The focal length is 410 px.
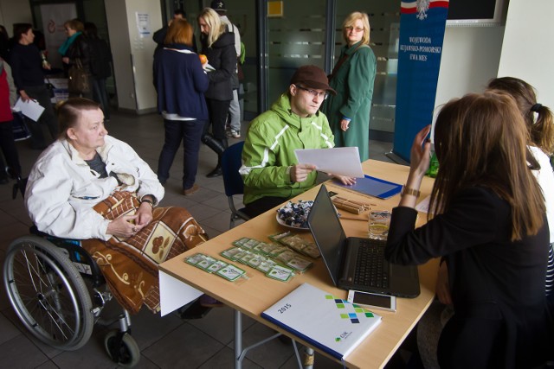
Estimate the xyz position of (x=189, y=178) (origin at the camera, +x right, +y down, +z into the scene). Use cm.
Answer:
(-81, -6, 381)

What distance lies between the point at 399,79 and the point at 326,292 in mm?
3747

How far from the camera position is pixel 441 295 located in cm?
121

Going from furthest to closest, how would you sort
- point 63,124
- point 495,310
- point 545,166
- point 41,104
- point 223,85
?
point 41,104
point 223,85
point 63,124
point 545,166
point 495,310

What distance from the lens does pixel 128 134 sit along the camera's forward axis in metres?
6.08

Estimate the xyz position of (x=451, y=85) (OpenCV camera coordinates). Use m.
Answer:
(1.71, -0.97, 4.05)

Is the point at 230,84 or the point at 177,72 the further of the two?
the point at 230,84

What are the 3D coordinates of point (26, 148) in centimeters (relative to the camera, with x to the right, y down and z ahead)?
(-324, -47, 534)

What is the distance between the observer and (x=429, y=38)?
3789mm

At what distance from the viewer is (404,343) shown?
1.61 m

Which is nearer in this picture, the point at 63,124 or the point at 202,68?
the point at 63,124

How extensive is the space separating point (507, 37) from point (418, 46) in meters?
0.90

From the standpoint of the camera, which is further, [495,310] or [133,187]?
[133,187]

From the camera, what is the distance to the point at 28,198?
65.3 inches

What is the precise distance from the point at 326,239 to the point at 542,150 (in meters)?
1.01

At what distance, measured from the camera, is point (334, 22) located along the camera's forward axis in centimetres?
550

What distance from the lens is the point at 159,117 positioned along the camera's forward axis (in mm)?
7250

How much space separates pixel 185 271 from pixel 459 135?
892 millimetres

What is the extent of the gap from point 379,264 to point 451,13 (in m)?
3.16

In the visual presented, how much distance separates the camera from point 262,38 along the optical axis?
20.5 ft

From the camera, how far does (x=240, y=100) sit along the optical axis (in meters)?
6.20

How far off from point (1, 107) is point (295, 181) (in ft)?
11.0

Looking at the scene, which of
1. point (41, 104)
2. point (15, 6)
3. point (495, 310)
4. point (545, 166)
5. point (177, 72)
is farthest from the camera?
point (15, 6)
